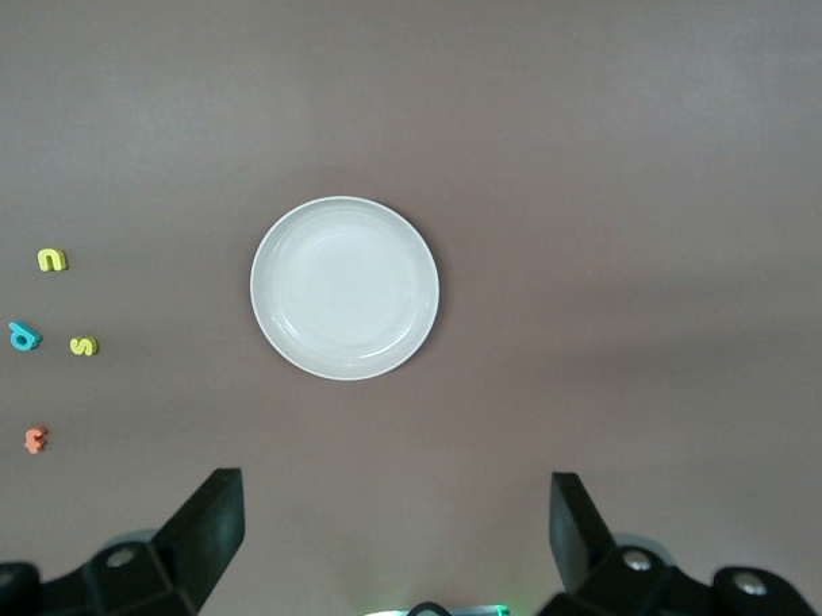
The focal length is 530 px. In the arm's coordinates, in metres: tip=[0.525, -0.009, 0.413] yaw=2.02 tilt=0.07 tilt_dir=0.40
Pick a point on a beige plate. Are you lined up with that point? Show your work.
Beige plate: at (344, 287)
Where the gripper would land: (423, 280)
Offset right in the image ~ -0.086 m
Offset up in the image ~ -0.008 m
Image right, in the arm's axes = (cos(yaw), sin(yaw)) = (cos(2.02), sin(2.02)) = (-0.434, 0.901)
Image up, in the arm's axes = (-sin(yaw), cos(yaw)) = (-0.901, -0.434)
Move = offset right * image right + offset up * image up = -0.086 * (-0.434, 0.901) + (-0.008) * (-0.901, -0.434) = (0.045, -0.074) m
Goal = tip + move = (0.525, -0.009) + (0.045, -0.074) = (0.570, -0.083) m
Distance to move = sqrt(0.045**2 + (-0.074)**2) = 0.087 m
Lined up (within 0.02 m)? 0.087 >= 0.02, so no
